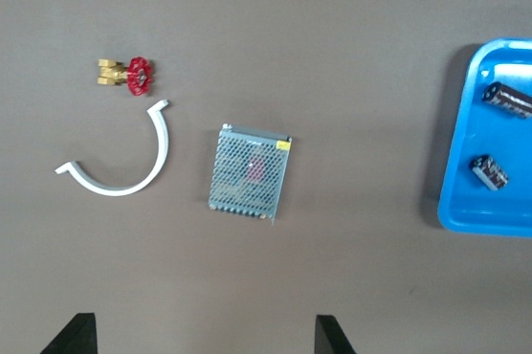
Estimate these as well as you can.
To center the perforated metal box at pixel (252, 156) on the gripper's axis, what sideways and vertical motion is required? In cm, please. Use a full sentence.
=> Move the gripper 4.2 centimetres to the right and 8.4 centimetres up.
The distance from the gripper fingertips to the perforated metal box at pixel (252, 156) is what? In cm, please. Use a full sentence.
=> The distance separating the perforated metal box from the fingertips is 37.5 centimetres.
